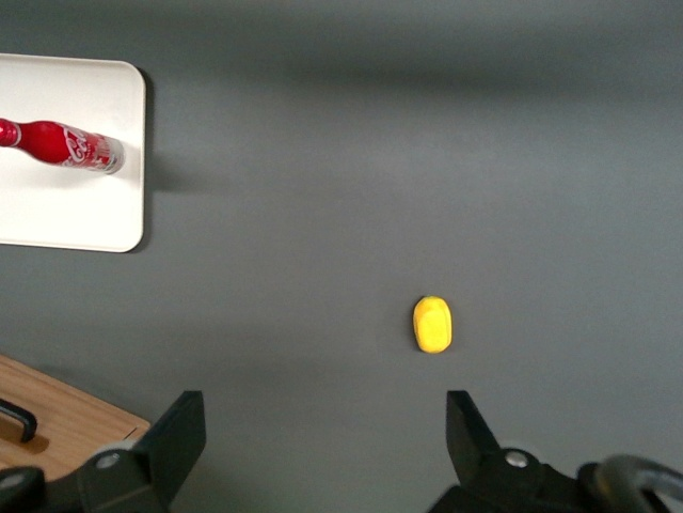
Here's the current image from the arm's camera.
**Find the distance between the point at (487, 130) and the camera. I need it in centimeters.**
About 56.4 centimeters

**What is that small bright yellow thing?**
A small, rounded yellow object.

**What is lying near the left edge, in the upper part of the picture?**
It is a red Coca-Cola bottle lying on its side on a white, tray-like surface.

**For the log: distance between the coke bottle seen at (64, 146) and the point seen at (75, 214), in centimeters?**
About 15.7 centimeters

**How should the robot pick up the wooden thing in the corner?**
Grip it by its black handle.

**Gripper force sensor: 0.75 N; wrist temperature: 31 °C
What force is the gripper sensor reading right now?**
0.75 N

**So which is further, the point seen at (75, 214) or the coke bottle seen at (64, 146)?**
The point seen at (75, 214)

